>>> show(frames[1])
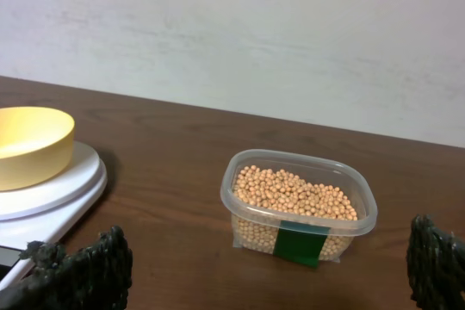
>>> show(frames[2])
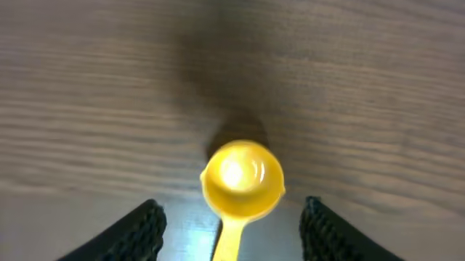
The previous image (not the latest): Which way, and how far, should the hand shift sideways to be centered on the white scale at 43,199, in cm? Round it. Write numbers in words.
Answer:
left twenty-two centimetres
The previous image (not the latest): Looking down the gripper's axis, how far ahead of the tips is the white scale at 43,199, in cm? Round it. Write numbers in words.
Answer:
sixteen centimetres
